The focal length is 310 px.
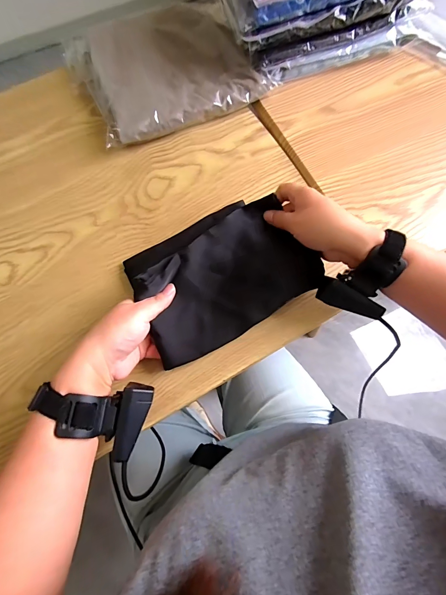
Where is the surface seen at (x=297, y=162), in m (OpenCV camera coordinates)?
(0.110, -0.202, 0.461)

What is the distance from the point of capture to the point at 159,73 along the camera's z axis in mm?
483

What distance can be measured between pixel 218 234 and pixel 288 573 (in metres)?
0.297

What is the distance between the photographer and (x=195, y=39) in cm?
50.2

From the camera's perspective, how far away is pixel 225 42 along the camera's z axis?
503mm

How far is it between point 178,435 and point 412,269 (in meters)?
0.458

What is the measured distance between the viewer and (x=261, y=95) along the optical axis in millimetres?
474

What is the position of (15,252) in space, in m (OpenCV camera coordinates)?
(-0.288, -0.062, 0.426)

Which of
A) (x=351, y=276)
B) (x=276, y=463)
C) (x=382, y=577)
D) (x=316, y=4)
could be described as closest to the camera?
(x=382, y=577)

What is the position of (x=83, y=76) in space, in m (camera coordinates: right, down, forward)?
(-0.233, -0.368, 0.509)

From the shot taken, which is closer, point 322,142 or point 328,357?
point 322,142

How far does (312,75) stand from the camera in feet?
1.653

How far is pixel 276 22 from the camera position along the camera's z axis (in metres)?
0.424

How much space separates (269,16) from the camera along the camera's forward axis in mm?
415

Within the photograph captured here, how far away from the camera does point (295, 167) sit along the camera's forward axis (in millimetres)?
458

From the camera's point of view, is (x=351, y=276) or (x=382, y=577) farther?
(x=351, y=276)

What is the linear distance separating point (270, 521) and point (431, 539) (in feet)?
0.297

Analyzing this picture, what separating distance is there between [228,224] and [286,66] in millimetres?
306

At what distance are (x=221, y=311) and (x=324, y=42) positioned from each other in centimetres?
44.2

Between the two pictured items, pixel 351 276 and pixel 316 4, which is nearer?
pixel 351 276

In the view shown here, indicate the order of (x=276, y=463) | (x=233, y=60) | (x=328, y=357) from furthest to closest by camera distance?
1. (x=328, y=357)
2. (x=233, y=60)
3. (x=276, y=463)

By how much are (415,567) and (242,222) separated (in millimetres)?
318

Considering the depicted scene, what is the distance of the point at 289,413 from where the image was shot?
0.525m
